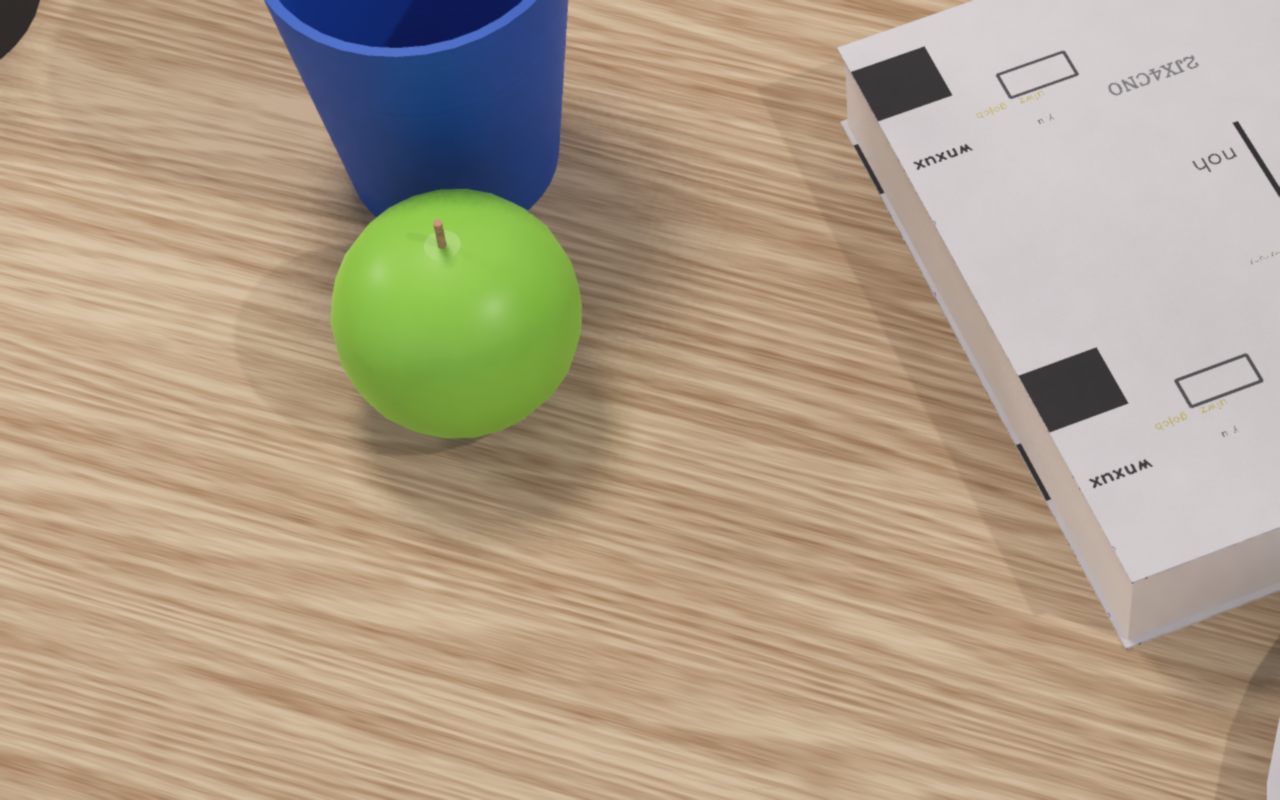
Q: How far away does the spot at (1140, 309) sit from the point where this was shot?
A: 90.3 centimeters
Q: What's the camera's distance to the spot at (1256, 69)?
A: 94.6 centimeters
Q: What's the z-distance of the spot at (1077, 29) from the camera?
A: 95.9 centimeters
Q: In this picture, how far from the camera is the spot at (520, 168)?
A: 95.9 centimeters
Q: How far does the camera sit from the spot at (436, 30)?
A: 99.5 centimeters
